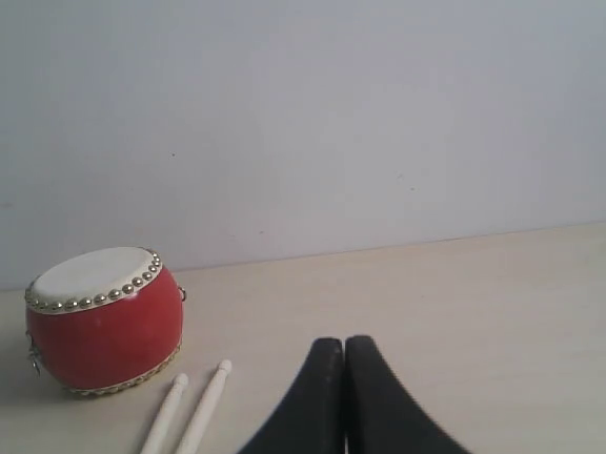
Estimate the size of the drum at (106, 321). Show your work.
Actual size ~ 14.3 cm
Edges: (96, 251), (116, 391)
Size in pixels = sqrt((116 - 96)**2 + (391 - 251)**2) = 141 px
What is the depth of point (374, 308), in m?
0.566
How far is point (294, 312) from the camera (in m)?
0.580
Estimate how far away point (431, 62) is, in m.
0.608
